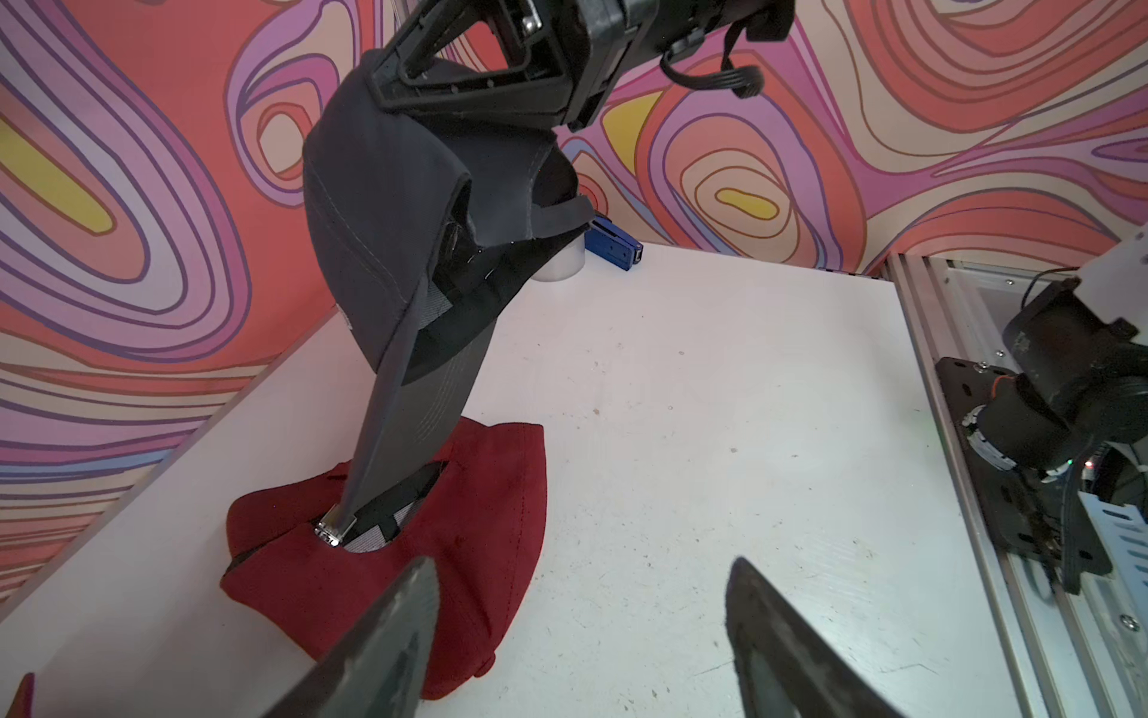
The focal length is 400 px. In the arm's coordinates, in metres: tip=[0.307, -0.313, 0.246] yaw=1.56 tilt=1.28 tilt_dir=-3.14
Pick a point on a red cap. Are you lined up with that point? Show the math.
Red cap: pixel (476, 527)
Going straight down, the gripper lands: below the picture
Offset right in the picture ≈ -0.080 m
Offset up in the picture ≈ 0.096 m
Picture right, in the arm's axes = (cos(yaw), sin(yaw)) = (cos(1.56), sin(1.56)) = (0.011, 1.000)
Picture up, in the arm's axes = (-sin(yaw), cos(yaw)) = (-1.000, 0.011)
Move = offset right × picture right + offset up × picture up = -0.080 × (0.011, 1.000) + 0.096 × (-1.000, 0.011) = (-0.097, -0.079) m
Target = tip + move = (0.307, -0.313) + (-0.097, -0.079) = (0.210, -0.392) m
Distance to move = √((-0.097)² + (-0.079)²) = 0.125 m
Lined up (within 0.02 m)? 0.125 ≥ 0.02, so no
